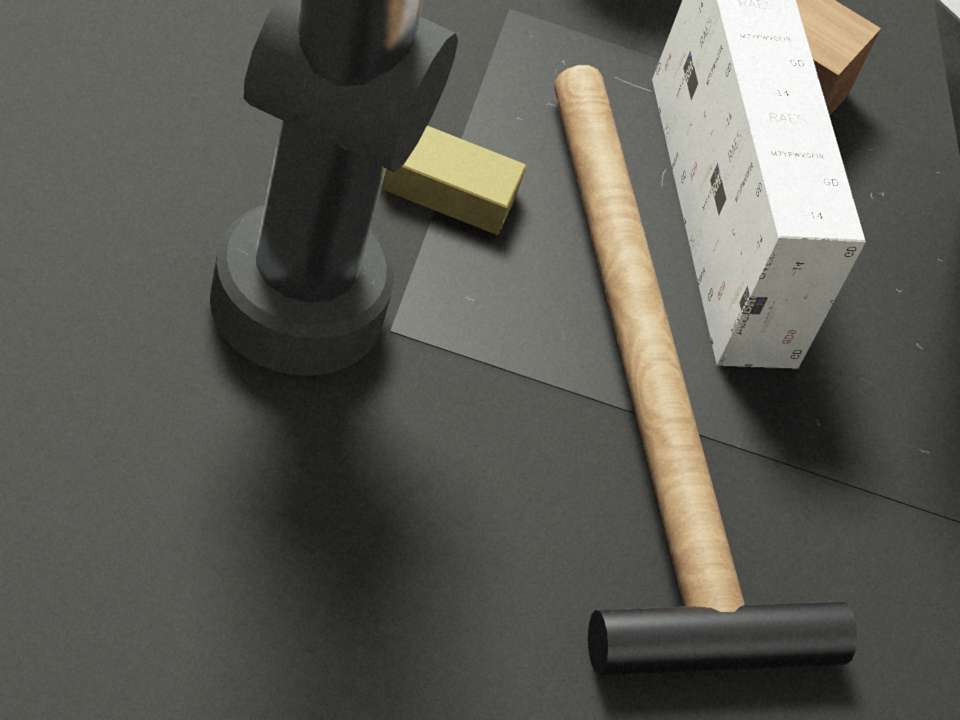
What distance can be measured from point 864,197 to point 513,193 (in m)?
0.197

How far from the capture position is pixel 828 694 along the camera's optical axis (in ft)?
3.003

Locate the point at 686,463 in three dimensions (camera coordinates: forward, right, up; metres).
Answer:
(0.941, 0.090, -0.045)

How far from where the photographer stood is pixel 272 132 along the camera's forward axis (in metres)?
1.046

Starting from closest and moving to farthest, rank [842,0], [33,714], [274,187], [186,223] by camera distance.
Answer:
[33,714]
[274,187]
[186,223]
[842,0]

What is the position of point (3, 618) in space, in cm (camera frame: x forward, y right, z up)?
(85.5, -18.9, -10.2)

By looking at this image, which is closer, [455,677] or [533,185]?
[455,677]

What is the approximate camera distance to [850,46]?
3.606 feet

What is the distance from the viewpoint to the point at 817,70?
42.90 inches

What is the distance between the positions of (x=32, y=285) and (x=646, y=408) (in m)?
0.278

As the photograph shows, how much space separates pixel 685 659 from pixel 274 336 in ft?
0.734

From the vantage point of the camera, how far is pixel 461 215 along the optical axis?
1.032 m

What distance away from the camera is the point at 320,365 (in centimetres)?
95.1

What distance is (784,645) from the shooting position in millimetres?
898

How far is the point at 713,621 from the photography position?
892 millimetres

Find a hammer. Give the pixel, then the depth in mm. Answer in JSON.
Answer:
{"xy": [673, 451], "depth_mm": 946}

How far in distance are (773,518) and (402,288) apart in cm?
20.0

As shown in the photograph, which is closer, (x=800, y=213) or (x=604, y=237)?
(x=800, y=213)
